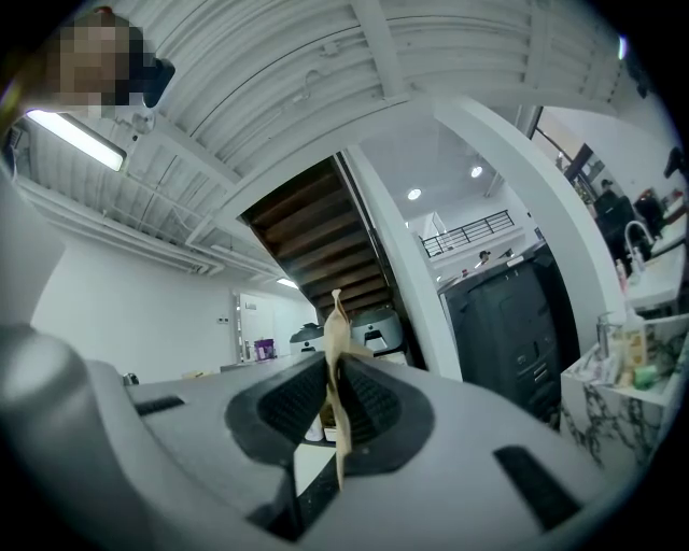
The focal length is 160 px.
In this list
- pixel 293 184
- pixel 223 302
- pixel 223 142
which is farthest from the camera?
pixel 223 302

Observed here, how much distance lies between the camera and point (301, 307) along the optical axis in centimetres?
417.8

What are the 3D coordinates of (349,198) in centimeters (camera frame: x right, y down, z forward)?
(11.3, -80.9, 162.5)

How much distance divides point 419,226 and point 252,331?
274.26 inches

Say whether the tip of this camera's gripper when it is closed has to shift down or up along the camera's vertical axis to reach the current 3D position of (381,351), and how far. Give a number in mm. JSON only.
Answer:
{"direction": "down", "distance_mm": 650}

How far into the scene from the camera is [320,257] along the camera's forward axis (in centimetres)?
207.1

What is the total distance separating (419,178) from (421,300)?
5.72m

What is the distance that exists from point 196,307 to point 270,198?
6.522 ft

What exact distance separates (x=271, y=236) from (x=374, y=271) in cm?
142.4

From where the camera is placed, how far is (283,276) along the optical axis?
10.180 ft

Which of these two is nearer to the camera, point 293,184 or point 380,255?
point 293,184

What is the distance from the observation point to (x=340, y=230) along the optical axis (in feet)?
6.17

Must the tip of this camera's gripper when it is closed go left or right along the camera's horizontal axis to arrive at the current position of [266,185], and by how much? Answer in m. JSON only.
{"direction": "left", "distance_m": 0.673}

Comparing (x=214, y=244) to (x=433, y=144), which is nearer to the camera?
(x=214, y=244)

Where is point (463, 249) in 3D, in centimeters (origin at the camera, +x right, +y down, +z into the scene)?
(492.0, -101.7, 545.7)

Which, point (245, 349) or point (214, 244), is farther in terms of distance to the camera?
point (245, 349)

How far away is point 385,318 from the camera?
4.960ft

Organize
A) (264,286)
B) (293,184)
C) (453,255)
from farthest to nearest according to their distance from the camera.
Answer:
(453,255), (264,286), (293,184)

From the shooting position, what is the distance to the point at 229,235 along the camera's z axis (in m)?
2.04

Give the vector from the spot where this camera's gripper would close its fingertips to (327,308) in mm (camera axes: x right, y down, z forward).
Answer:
(-182, 530, 2681)

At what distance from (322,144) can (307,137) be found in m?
0.14

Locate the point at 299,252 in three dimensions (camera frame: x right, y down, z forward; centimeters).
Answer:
(-51.2, -29.7, 210.0)

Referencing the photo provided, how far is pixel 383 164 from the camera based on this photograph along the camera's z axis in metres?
4.08

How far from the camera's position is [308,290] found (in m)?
2.53

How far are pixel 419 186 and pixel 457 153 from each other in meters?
1.71

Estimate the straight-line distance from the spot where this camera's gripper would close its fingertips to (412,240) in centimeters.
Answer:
83.6

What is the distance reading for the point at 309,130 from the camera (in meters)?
1.11
